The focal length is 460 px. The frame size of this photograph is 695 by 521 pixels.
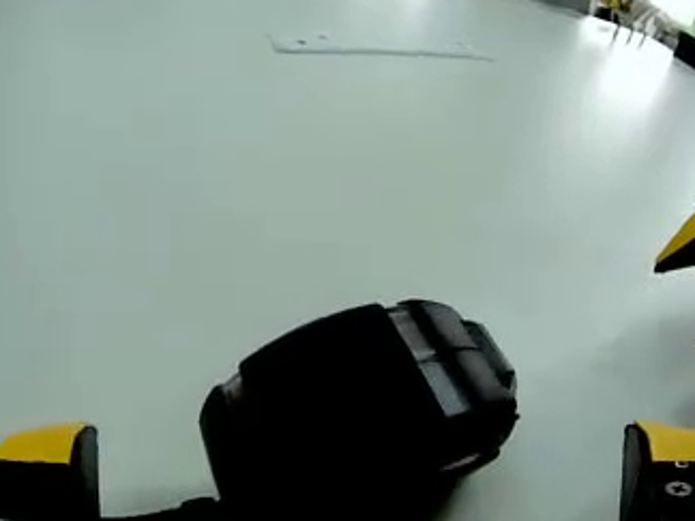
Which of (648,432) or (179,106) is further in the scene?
(179,106)

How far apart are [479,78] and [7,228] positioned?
50.9 centimetres

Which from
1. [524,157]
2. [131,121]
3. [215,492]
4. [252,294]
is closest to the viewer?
[215,492]

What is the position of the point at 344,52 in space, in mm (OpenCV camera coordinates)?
(-6, -234, 480)

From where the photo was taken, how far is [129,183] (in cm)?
25.9

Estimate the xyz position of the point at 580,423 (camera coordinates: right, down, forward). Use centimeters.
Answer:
(11.2, 8.2, 19.3)

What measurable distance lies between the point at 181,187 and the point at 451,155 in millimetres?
207

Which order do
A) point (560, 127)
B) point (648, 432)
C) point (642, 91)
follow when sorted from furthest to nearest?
point (642, 91)
point (560, 127)
point (648, 432)

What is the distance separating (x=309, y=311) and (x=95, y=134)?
0.215 meters

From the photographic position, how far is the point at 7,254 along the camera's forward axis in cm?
20.0

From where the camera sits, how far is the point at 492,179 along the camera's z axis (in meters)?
0.336

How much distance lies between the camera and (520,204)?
31.8 centimetres

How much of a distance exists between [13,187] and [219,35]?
12.75 inches

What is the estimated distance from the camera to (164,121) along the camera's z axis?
316 millimetres

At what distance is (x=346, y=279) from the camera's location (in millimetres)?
237

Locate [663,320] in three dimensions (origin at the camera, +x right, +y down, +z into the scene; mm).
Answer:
(212, 44, 253)

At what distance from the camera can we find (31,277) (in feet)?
0.636

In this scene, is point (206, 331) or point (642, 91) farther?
point (642, 91)

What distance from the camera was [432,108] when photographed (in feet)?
1.353

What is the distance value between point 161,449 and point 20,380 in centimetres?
7.3

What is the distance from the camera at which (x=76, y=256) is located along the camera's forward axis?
0.691 feet

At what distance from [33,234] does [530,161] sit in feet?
1.249

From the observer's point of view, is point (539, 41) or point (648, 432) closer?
point (648, 432)
